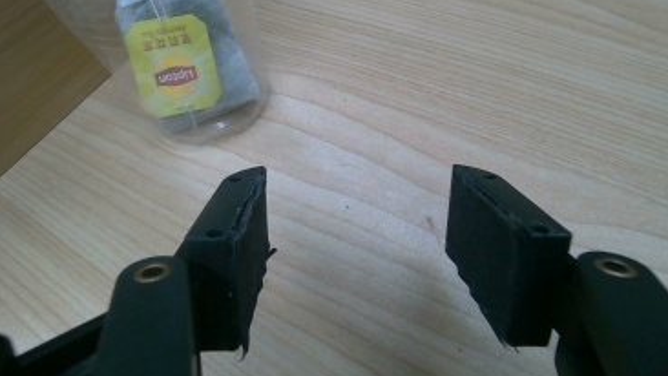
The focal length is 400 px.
Q1. The yellow-tagged tea bag seen at x=167, y=42 is how far from the camera in millimeters? No need to be exact.
A1. 137 millimetres

Q2. Edge to edge, how wide is the yellow-tagged tea bag seen at x=167, y=42 in millimeters? No need to be exact.
A2. 27 millimetres

